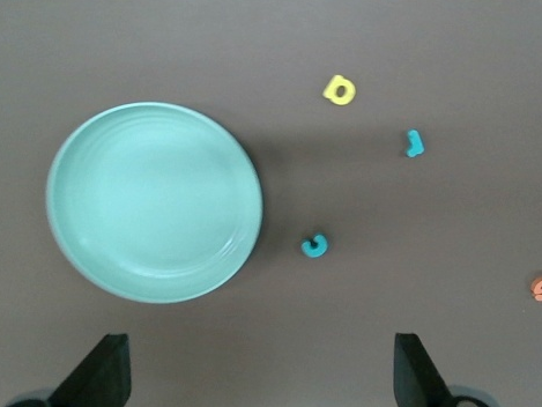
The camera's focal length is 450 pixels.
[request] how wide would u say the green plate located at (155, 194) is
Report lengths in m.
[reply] 0.198 m or so.
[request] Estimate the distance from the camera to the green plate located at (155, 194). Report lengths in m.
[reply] Close to 0.436 m.
